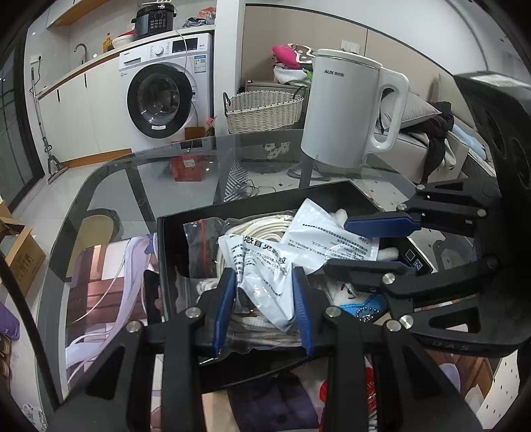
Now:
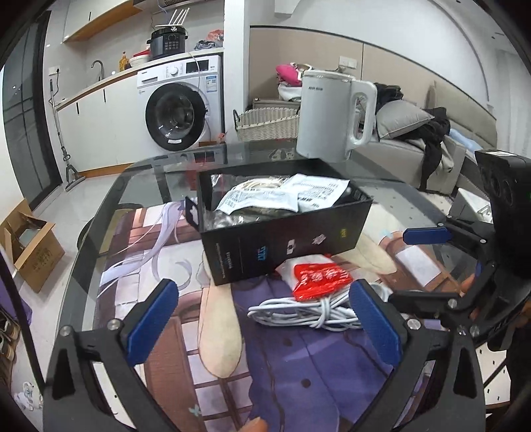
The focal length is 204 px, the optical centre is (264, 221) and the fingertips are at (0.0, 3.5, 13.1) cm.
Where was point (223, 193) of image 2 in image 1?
[205, 244]
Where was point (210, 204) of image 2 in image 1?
[187, 263]
